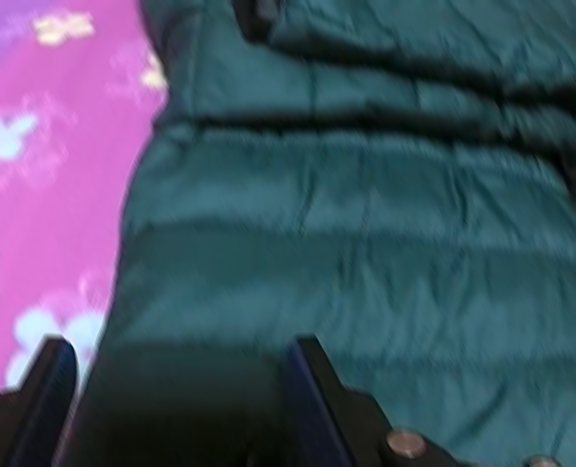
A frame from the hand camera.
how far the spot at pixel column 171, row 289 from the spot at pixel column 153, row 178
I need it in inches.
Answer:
about 1.9 in
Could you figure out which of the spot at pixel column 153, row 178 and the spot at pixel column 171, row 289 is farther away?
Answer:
the spot at pixel column 153, row 178
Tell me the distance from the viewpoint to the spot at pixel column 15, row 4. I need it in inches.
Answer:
about 11.1 in
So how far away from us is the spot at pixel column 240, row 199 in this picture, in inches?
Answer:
about 7.0 in
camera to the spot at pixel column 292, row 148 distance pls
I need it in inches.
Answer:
about 7.6 in
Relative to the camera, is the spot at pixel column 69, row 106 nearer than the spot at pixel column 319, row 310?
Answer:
no
